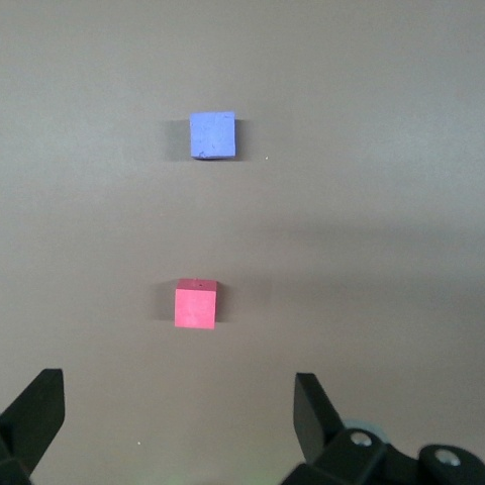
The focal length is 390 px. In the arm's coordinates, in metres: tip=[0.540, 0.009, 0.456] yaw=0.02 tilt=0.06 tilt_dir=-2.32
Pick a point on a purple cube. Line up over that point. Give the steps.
Purple cube: pixel (212, 134)
Going straight down, the gripper lands at: (209, 248)
Gap right in the picture ≈ 0.009 m
Gap up in the picture ≈ 0.165 m
Picture right, in the arm's axes = (cos(yaw), sin(yaw)) = (cos(0.02), sin(0.02)) = (1.000, 0.020)
Picture up, in the arm's axes = (-sin(yaw), cos(yaw)) = (-0.020, 1.000)
Move = gap right × picture right + gap up × picture up = 0.009 × (1.000, 0.020) + 0.165 × (-0.020, 1.000) = (0.006, 0.165) m
Goal = tip + move = (0.540, 0.009) + (0.006, 0.165) = (0.546, 0.174) m
Length of the move = √(0.006² + 0.165²) = 0.165 m
Already lined up (within 0.02 m)? 0.165 ≥ 0.02, so no
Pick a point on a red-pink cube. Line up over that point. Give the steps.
Red-pink cube: pixel (195, 303)
Going straight down, the gripper lands at: (209, 248)
Gap right in the picture ≈ -0.020 m
Gap up in the picture ≈ -0.075 m
Picture right, in the arm's axes = (cos(yaw), sin(yaw)) = (cos(0.02), sin(0.02)) = (1.000, 0.020)
Picture up, in the arm's axes = (-sin(yaw), cos(yaw)) = (-0.020, 1.000)
Move = gap right × picture right + gap up × picture up = -0.020 × (1.000, 0.020) + (-0.075) × (-0.020, 1.000) = (-0.018, -0.075) m
Goal = tip + move = (0.540, 0.009) + (-0.018, -0.075) = (0.522, -0.066) m
Length of the move = √((-0.018)² + (-0.075)²) = 0.077 m
Already lined up (within 0.02 m)? 0.077 ≥ 0.02, so no
